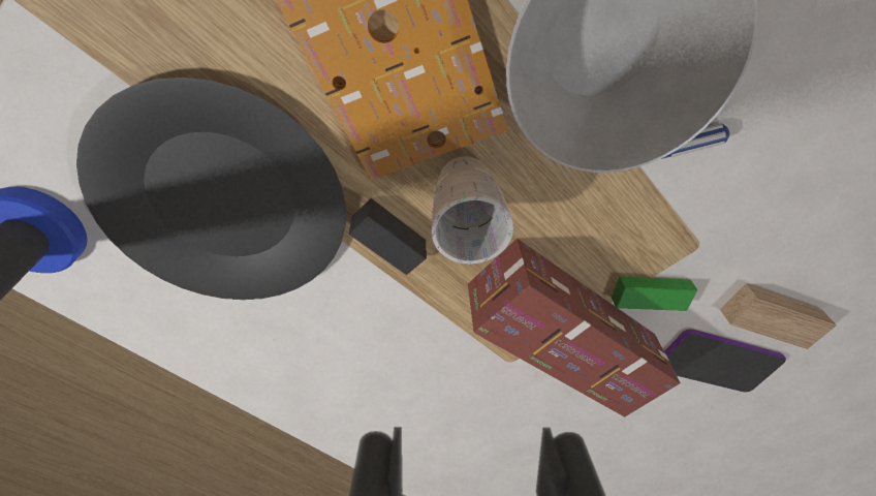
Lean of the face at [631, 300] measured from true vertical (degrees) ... 90
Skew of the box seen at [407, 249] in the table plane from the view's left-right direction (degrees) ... 44
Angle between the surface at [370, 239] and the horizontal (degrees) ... 0
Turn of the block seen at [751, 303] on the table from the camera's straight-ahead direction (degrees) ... 65
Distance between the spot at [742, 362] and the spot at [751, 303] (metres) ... 0.13
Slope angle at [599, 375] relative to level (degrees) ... 0
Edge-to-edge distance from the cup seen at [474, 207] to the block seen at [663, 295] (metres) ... 0.19
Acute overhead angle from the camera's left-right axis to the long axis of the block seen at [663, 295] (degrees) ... 5
